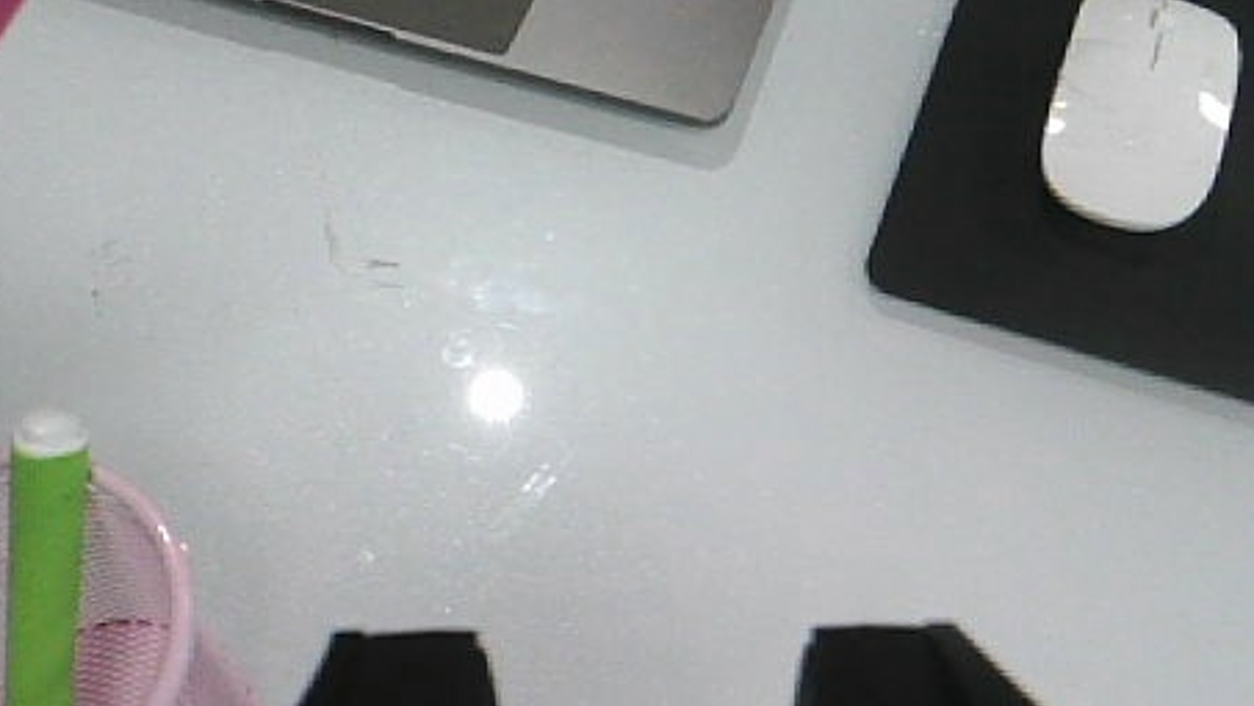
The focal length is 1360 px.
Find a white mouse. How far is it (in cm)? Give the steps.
Pixel: (1150, 70)
Endpoints: (1057, 90), (1223, 132)
Apparent span = √((1223 − 1057)² + (132 − 90)²) = 171 px
True span ≈ 5.5 cm
Distance = focal length × true span ÷ apparent span = 1360 × 5.5 ÷ 171 = 43.7 cm
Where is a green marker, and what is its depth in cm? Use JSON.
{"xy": [48, 466], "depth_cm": 28.5}
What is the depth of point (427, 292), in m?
0.45
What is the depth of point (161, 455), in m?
0.42
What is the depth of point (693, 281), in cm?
45.3
